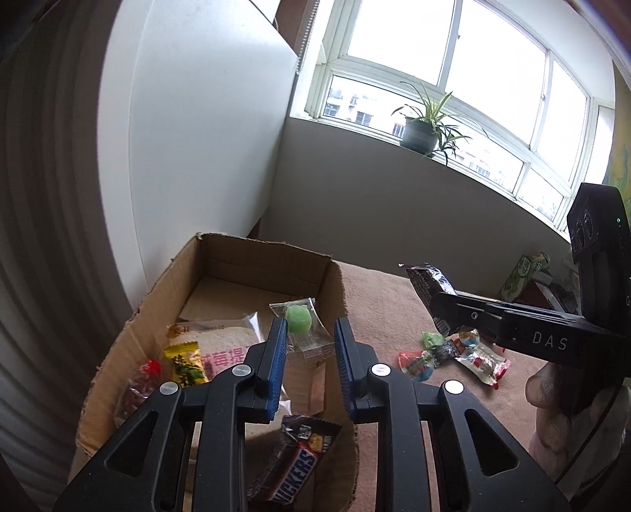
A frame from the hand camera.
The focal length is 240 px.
First claim: the yellow candy packet at column 185, row 356 is not nearer the camera than the potted plant. Second claim: the potted plant is not nearer the camera than the yellow candy packet at column 185, row 356. Which is accurate, the second claim or the first claim?
=> The second claim.
Which side edge, left or right, could the yellow candy packet at column 185, row 356 reach only after the longer sideways trip?
=> Right.
Would you be wrong to say the potted plant is in neither the centre nor the right of the picture?
=> Yes.
To pan the camera from the yellow candy packet at column 185, row 356 toward the green candy at column 296, row 315, which way should it not turn, right or left?
=> Left.
If the green candy at column 296, row 315 were moved halfway toward the potted plant, would it then be left of the potted plant in the camera's view?
=> Yes.
With the gripper at the image centre, which of its sides is less likely to bump the cardboard box at column 220, row 276, left or right?
=> Right.
